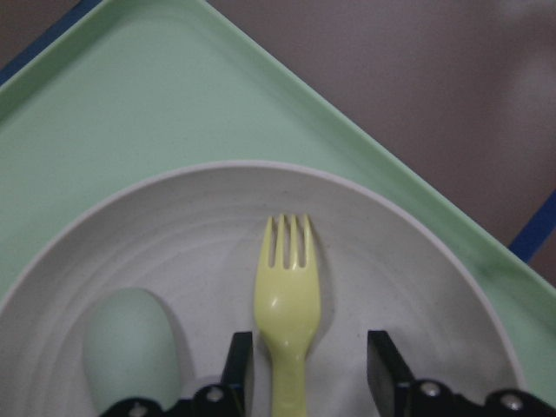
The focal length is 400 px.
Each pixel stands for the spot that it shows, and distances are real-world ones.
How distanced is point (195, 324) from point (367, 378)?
0.236ft

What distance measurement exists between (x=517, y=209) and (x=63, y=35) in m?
0.23

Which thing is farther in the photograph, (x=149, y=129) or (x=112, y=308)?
(x=149, y=129)

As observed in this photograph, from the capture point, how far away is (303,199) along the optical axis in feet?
0.55

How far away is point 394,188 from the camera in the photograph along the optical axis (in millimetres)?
182

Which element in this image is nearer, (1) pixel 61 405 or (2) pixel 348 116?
(1) pixel 61 405

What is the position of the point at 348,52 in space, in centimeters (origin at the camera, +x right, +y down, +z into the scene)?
(3.5, -7.9, 20.2)

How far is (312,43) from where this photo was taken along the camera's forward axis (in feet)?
0.67

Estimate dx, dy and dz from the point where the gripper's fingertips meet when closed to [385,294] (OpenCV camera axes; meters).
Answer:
(0.031, -0.023, 0.004)

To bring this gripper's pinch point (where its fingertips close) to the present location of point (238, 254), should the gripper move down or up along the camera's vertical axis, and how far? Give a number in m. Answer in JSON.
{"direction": "up", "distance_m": 0.039}

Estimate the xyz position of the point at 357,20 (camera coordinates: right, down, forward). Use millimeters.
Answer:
(40, -97, 206)

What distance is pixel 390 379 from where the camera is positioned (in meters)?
0.12

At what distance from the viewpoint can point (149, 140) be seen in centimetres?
19.2

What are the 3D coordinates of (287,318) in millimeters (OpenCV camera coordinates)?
(3, 42, 155)

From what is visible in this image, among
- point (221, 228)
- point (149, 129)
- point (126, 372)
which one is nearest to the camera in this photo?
point (126, 372)

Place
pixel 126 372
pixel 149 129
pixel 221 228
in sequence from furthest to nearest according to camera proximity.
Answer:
pixel 149 129
pixel 221 228
pixel 126 372

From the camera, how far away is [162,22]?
0.678ft

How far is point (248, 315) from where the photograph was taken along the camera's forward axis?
16.6 cm

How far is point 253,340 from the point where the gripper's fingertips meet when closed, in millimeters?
24

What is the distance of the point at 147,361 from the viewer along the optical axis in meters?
0.15

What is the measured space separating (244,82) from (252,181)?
61 mm

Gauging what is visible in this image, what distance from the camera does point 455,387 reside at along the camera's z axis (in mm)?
151

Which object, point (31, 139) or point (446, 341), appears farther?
point (31, 139)

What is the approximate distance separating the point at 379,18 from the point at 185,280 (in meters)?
0.16

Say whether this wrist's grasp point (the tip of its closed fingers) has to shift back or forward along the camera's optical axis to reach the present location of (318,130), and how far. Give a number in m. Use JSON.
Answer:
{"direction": "forward", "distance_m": 0.030}

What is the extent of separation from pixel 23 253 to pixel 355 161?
157mm

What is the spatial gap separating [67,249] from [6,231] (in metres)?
0.05
